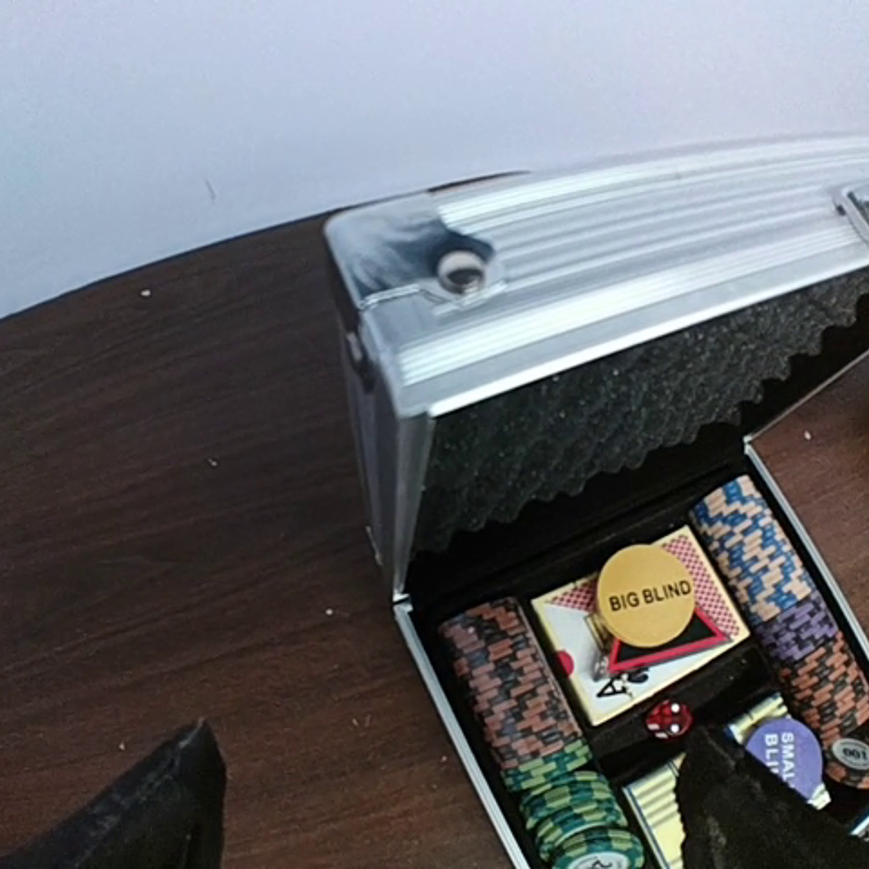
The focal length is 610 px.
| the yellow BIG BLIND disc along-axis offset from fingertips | 15.1 centimeters |
